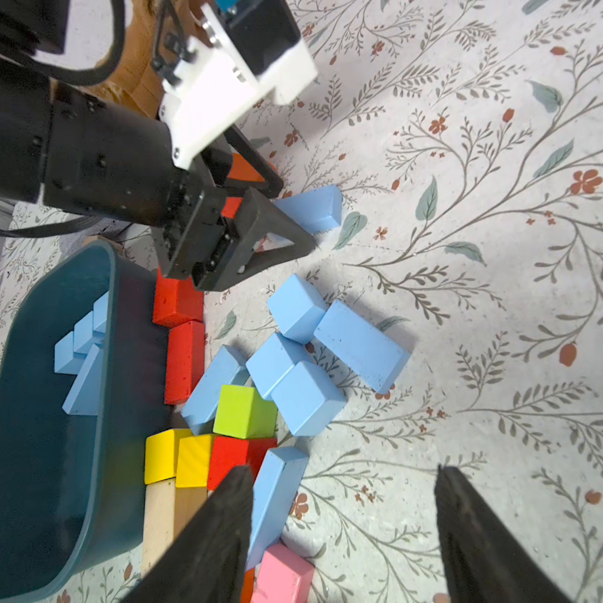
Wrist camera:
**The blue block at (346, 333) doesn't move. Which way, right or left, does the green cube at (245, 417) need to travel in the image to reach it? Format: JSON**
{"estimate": "right"}

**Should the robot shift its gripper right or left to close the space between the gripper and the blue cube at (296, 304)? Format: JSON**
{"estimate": "left"}

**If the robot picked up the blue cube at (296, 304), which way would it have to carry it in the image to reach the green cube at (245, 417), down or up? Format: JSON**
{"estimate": "down"}

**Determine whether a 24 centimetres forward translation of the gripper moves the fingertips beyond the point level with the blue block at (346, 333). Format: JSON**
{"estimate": true}

